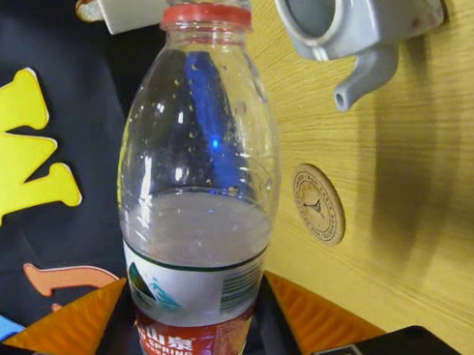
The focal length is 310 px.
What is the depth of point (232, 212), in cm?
9.3
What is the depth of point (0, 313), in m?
0.65
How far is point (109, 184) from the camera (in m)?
0.67
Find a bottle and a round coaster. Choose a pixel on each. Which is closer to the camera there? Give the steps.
Bottle: at (200, 148), depth ≈ 9.0 cm
Round coaster: at (316, 199), depth ≈ 29.0 cm
Comparison: 9.0 < 29.0
Answer: bottle
